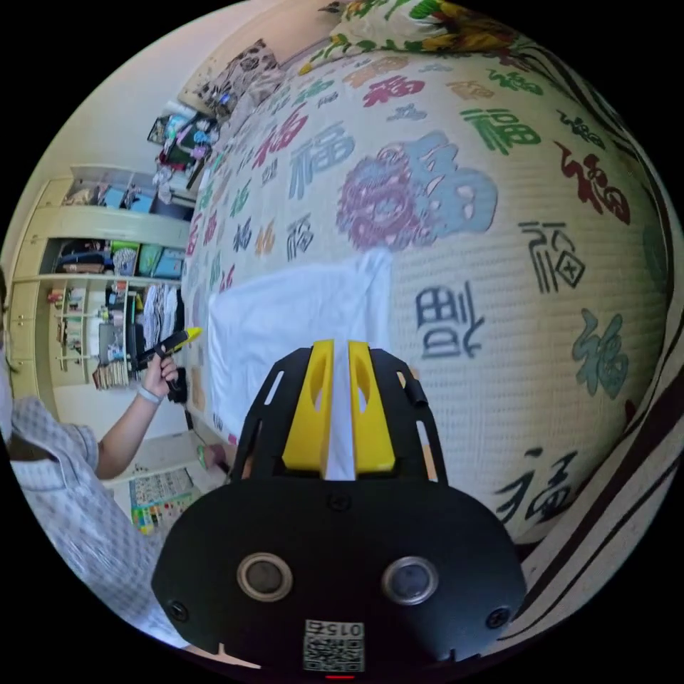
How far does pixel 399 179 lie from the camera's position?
0.551 feet

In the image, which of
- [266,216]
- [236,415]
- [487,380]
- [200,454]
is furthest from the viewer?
[200,454]

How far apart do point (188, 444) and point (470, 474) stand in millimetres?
2798

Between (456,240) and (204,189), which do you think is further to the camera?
(204,189)

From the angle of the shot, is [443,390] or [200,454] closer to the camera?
[443,390]

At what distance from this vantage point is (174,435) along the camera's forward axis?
1.96 meters

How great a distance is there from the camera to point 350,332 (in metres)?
0.21

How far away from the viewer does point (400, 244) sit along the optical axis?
0.18m

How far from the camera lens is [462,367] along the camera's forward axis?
5.97 inches

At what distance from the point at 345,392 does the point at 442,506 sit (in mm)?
177

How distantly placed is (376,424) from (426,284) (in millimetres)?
143

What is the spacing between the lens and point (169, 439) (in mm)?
1835

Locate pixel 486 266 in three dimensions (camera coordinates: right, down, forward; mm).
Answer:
(126, -68, 135)

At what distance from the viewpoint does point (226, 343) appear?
0.39 meters

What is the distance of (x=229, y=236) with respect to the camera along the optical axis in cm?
39.0

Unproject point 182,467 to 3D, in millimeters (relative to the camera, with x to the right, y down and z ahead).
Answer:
(-1573, 1203, 1389)

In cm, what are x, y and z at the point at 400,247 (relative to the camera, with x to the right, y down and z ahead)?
(6.0, -9.7, 17.6)

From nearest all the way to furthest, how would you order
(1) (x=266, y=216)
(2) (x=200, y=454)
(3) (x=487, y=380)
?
(3) (x=487, y=380)
(1) (x=266, y=216)
(2) (x=200, y=454)

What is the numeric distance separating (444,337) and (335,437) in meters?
0.17

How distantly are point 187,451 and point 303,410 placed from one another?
2636mm

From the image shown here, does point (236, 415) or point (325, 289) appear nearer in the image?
point (325, 289)

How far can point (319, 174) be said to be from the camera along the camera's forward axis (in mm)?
229

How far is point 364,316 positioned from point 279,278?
15.4 cm
